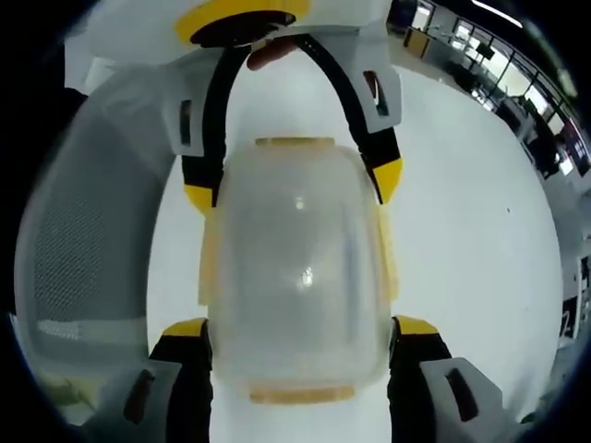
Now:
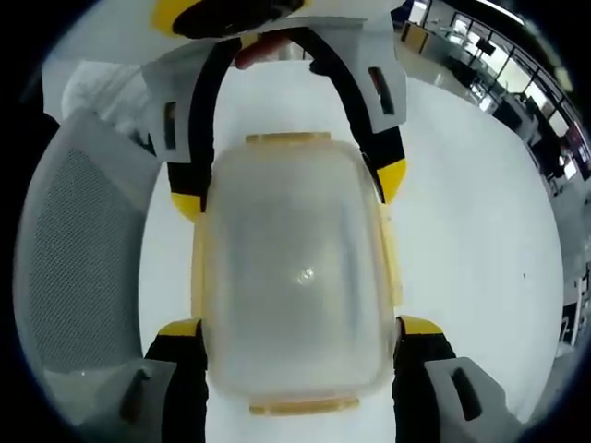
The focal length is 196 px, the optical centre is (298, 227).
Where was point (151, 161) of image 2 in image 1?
hidden
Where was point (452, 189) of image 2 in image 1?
[422, 128]
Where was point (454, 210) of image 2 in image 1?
[425, 140]
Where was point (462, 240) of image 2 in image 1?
[434, 158]
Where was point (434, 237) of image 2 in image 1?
[407, 149]
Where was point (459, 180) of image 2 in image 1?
[430, 125]
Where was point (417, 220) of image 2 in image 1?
hidden
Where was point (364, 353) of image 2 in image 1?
[355, 183]
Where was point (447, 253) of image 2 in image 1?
[420, 161]
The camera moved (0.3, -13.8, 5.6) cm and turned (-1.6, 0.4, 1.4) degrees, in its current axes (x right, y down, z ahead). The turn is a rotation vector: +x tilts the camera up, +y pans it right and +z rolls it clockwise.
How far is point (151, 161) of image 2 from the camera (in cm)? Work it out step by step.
Match in image 1: hidden, so can't triangulate
Depth ≈ 20.4 cm
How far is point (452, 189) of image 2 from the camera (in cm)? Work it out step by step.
Match in image 1: (422, 128)
Lens distortion: too large to triangulate
Depth ≈ 20.9 cm
